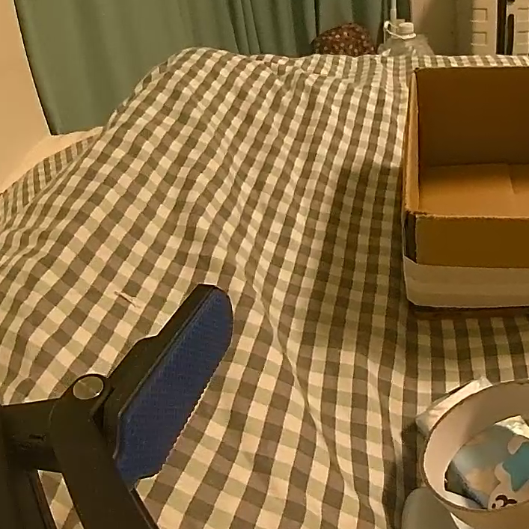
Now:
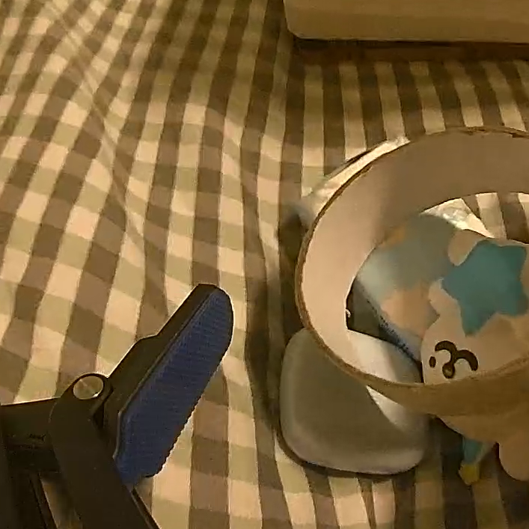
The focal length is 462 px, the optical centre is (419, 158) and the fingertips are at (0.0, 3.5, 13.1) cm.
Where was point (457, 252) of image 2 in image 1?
[512, 447]
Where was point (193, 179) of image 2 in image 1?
[349, 400]
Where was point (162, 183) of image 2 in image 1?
[328, 400]
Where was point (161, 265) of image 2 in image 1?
[333, 449]
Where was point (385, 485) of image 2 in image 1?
out of view
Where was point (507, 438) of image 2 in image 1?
out of view
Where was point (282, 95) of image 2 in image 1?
[403, 344]
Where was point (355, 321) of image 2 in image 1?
[449, 485]
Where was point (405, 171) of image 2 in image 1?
[484, 404]
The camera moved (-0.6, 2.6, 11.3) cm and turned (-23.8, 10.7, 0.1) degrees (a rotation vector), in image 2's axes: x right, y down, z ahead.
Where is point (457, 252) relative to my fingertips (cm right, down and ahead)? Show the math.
In image 1: (512, 447)
Lens distortion: too large to triangulate
Estimated depth ~ 14.2 cm
Right of the camera = (x - centre x) * depth / focal length = (457 - 419) * 14.2 / 462 = 1.2 cm
Down from the camera = (y - centre y) * depth / focal length = (252 - 158) * 14.2 / 462 = 2.9 cm
Offset = (right, down, depth) - fingertips = (1.2, 2.9, 14.2) - (0.0, 3.5, 13.1) = (1.2, -0.6, 1.1) cm
Between the fingers? maybe
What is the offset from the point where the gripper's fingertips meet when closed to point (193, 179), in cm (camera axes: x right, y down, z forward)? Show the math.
In image 1: (349, 400)
Lens distortion: too large to triangulate
Estimated depth ~ 16.0 cm
Right of the camera ~ -8.6 cm
Down from the camera ~ 0.8 cm
Offset = (right, down, depth) - fingertips = (-8.6, 0.8, 16.0) - (0.0, 3.5, 13.1) = (-8.6, -2.7, 2.9) cm
Between the fingers? no
